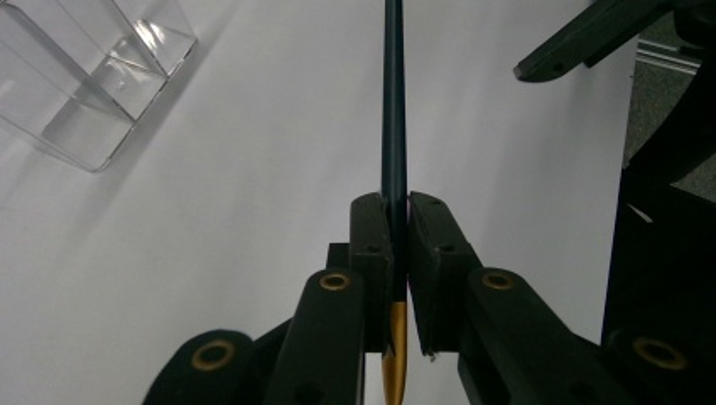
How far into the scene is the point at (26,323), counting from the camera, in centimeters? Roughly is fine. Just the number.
21
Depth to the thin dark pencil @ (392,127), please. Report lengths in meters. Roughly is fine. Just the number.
0.09
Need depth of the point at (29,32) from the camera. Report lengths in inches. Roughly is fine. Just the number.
7
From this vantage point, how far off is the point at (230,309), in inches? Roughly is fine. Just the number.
8
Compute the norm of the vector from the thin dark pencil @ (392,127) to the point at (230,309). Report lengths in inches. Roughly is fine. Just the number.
6
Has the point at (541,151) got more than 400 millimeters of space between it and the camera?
No
